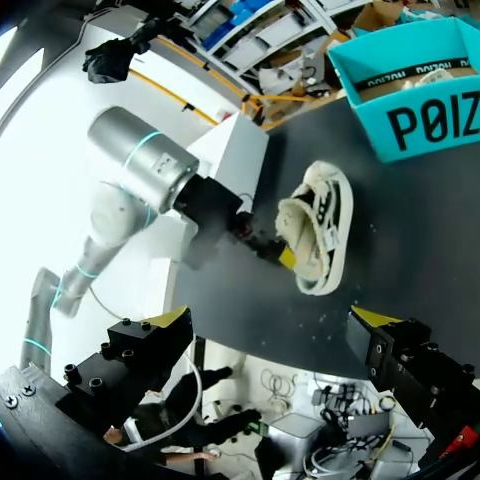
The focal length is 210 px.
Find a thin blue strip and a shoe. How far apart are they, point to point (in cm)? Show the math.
Thin blue strip: pixel (151, 135), depth ≈ 22.7 cm
Shoe: pixel (315, 217), depth ≈ 32.6 cm
Gap in the image plane ≈ 25.3 cm
Depth gap = 32.6 - 22.7 = 9.9 cm
Distance = √(gap in the image plane² + depth gap²) = √(25.3² + 9.9²) = 27.2 cm
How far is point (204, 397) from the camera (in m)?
1.469
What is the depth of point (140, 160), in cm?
21.7
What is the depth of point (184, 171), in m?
0.241
